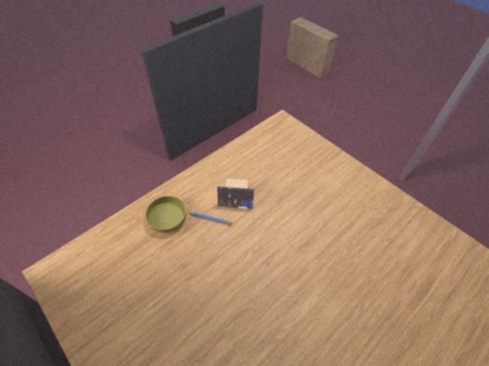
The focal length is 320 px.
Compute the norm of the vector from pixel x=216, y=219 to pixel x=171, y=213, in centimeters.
13.6 centimeters
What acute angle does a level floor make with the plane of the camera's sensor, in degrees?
38°
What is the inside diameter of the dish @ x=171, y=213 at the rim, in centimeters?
11.1 centimeters
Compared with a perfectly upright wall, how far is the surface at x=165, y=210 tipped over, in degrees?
90°
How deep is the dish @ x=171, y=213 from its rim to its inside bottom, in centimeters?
2.5 centimeters
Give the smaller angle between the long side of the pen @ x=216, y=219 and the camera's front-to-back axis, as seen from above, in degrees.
75°
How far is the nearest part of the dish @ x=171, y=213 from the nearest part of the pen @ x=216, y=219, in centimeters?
0.8 centimeters
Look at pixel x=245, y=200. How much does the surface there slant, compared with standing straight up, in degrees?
15°
